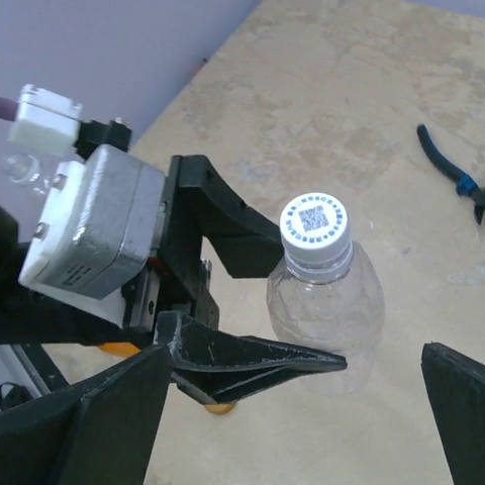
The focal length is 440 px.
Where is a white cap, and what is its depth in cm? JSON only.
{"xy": [314, 217], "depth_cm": 18.4}
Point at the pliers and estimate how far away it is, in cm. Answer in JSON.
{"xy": [483, 196], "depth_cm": 45.4}
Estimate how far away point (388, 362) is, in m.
0.435
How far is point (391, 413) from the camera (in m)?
0.415
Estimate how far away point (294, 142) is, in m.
0.594
